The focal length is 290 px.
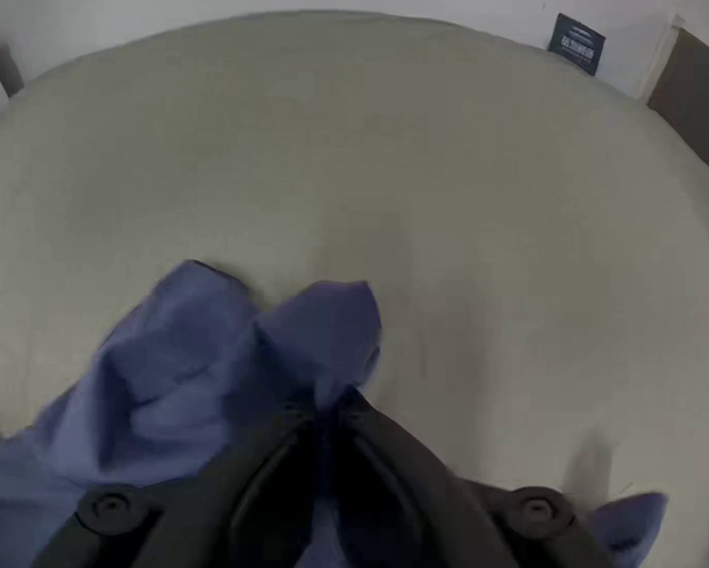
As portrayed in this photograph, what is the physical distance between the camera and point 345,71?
0.268 metres

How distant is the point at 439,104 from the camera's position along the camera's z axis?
240 millimetres

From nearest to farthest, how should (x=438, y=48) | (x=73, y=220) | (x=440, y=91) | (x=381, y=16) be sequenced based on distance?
(x=73, y=220) → (x=440, y=91) → (x=438, y=48) → (x=381, y=16)

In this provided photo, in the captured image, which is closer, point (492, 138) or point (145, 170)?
point (145, 170)

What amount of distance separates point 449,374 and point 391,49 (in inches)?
16.09

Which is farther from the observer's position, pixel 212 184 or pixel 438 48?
pixel 438 48

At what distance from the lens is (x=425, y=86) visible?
10.19 inches

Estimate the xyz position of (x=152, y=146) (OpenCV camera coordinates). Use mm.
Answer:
(-177, -119, 198)

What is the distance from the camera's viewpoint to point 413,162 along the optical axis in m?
0.195

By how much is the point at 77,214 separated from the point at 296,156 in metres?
0.192

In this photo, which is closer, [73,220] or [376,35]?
[73,220]

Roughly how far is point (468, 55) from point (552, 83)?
149 mm

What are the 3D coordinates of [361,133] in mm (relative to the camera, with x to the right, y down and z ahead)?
(7, -116, 208)

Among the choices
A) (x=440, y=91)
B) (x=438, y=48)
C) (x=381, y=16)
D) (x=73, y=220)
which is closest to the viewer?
(x=73, y=220)

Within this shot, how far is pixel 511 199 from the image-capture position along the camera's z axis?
7.39 inches

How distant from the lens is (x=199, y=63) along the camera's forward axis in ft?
0.979

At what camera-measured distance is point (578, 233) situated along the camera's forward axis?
184mm

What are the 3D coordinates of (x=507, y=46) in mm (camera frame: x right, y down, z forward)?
(330, -475, 419)

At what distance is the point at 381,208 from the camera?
0.175 metres

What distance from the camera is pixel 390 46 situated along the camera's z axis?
32.7cm

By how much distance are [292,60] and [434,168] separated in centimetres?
25.0

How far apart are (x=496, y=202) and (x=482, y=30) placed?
0.673 meters

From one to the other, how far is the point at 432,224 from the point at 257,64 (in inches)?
11.98
